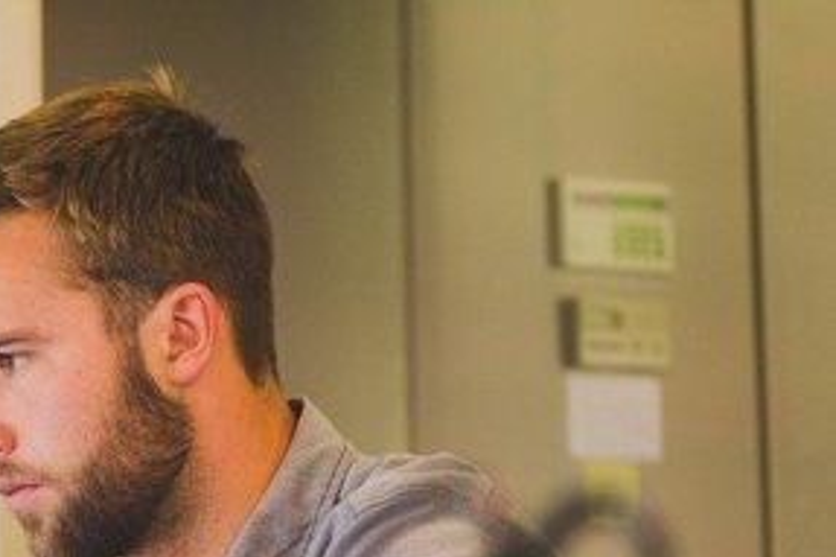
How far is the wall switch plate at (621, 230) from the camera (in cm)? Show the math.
Edge pixels: (553, 223), (674, 223)
Actual size ≈ 9.7 cm
Size in the image = 674 − 553 = 121 px
Focal length ≈ 3130 px
Depth = focal length × actual size / size in the image = 3130 × 9.7 / 121 = 250.9 cm
